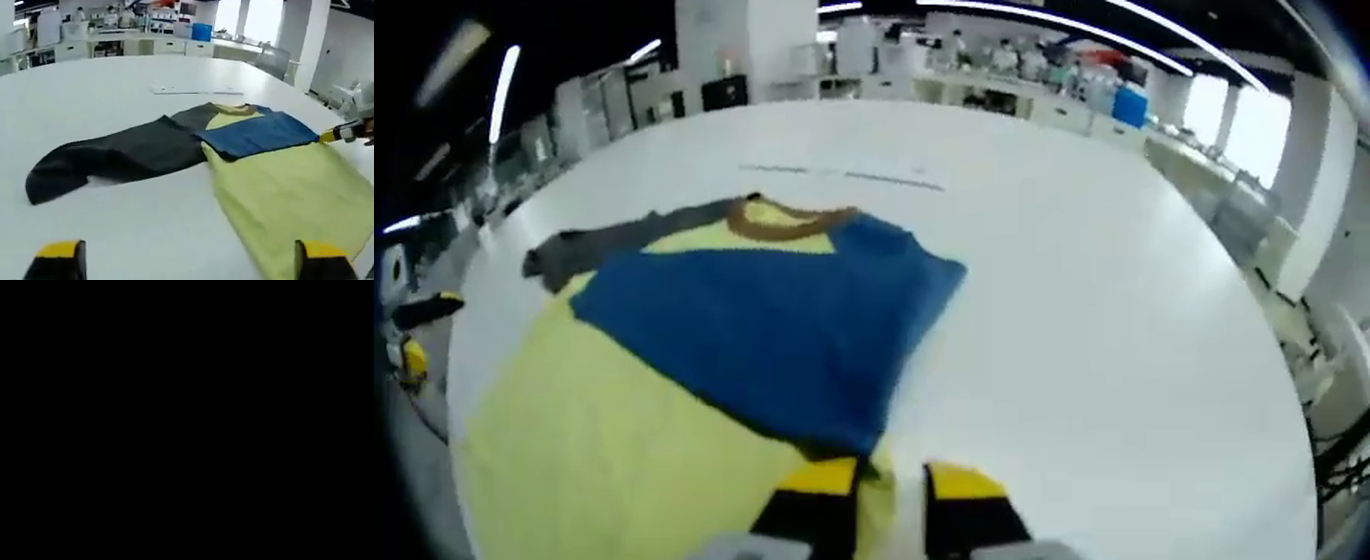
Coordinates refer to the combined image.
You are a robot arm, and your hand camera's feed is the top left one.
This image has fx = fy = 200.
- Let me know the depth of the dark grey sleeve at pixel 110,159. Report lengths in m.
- From where the picture was taken, the dark grey sleeve at pixel 110,159 is about 0.245m away.
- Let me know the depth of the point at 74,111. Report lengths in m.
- From where the picture was taken, the point at 74,111 is about 0.413m away.
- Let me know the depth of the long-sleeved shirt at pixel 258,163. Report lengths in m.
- From where the picture was taken, the long-sleeved shirt at pixel 258,163 is about 0.321m away.
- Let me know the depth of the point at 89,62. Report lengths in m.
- From where the picture was taken, the point at 89,62 is about 0.841m away.
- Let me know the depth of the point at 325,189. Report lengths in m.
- From where the picture was taken, the point at 325,189 is about 0.285m away.
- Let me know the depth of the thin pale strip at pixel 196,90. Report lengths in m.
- From where the picture was taken, the thin pale strip at pixel 196,90 is about 0.596m away.
